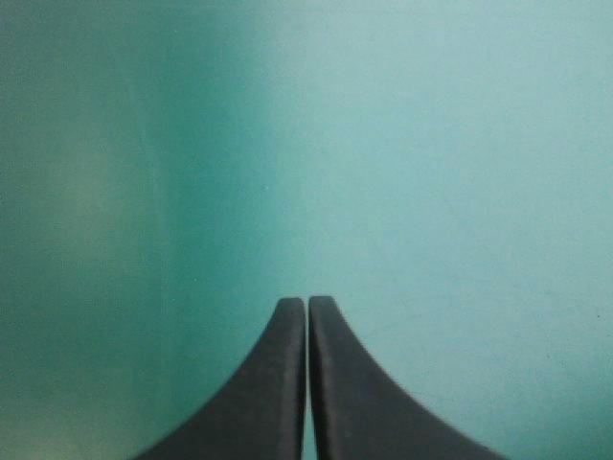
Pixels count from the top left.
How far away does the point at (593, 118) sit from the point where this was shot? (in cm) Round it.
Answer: 41 cm
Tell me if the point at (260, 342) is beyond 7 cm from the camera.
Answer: yep
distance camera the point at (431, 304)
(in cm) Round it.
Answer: 33 cm
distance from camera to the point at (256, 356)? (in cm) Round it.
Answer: 9 cm
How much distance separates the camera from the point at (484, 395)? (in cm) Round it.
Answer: 30 cm
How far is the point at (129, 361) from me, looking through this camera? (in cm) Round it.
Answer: 29 cm
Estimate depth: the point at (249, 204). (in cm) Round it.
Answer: 35 cm
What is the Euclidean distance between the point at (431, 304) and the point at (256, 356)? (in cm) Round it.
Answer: 26 cm
